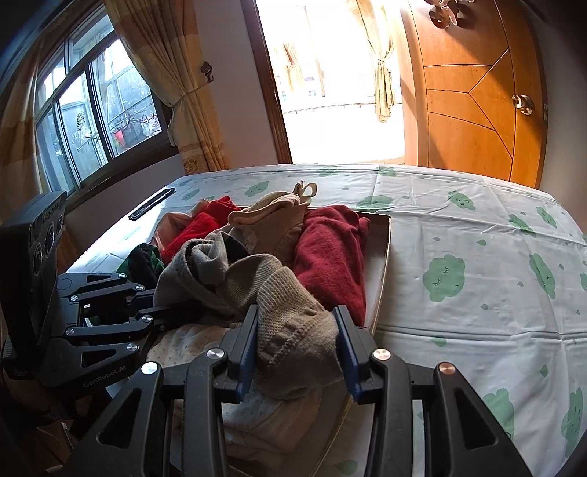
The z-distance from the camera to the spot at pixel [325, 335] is 9 centimetres.
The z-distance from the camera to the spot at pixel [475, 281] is 17 centimetres.
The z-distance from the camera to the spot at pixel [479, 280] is 17 centimetres.
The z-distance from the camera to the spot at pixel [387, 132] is 225 centimetres.
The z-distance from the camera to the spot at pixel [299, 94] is 204 centimetres.
